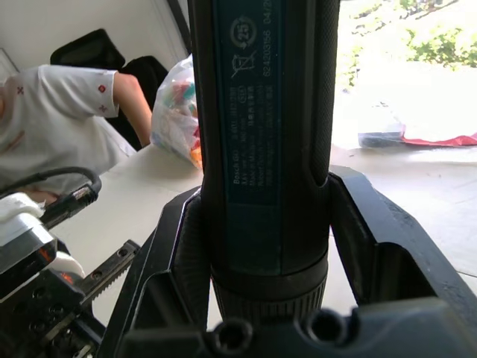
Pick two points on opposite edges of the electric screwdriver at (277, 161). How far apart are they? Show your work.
Actual size ≈ 3.1 cm
Edge pixels: (203, 161), (329, 161)
Apparent size = 329 − 203 = 126 px
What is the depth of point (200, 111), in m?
0.071
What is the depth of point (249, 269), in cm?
8.0
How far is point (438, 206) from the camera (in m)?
0.251
